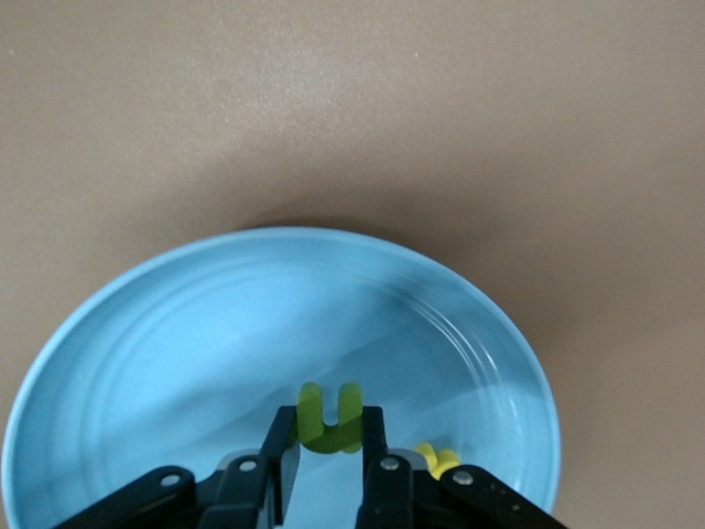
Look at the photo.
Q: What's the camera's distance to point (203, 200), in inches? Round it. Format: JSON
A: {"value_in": 6}
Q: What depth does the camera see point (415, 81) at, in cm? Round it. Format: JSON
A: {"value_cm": 15}
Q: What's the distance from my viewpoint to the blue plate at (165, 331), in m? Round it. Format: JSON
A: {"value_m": 0.16}
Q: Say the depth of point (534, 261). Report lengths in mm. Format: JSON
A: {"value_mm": 168}
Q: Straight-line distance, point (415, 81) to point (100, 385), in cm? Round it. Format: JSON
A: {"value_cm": 16}
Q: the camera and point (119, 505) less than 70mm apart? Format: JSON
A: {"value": false}
